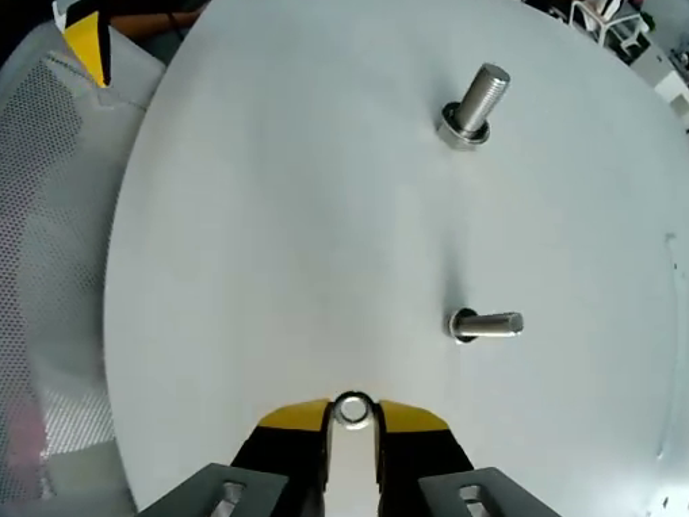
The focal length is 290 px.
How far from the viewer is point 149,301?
0.153 metres

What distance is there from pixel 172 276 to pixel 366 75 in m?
0.205

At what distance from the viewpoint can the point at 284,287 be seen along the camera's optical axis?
157mm

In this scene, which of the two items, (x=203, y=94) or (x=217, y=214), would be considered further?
(x=203, y=94)

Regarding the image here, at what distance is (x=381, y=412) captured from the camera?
3.63 inches

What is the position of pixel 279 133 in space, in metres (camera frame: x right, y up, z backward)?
(-0.044, 0.086, -0.181)

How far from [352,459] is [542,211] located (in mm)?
209

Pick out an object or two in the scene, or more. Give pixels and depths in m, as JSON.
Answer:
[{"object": "small washer", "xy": [355, 410], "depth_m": 0.122}]

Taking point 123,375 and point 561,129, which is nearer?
point 123,375

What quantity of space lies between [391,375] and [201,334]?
11.2cm

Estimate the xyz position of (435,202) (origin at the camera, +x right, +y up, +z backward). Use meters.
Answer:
(0.056, 0.036, -0.171)

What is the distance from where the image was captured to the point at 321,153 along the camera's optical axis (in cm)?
17.7

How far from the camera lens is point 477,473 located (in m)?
0.051

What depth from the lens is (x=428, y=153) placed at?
0.180 metres

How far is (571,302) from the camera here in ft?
0.522

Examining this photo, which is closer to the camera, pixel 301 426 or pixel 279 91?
pixel 301 426

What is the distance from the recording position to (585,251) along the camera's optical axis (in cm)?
16.9

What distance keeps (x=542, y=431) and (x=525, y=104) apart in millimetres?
272
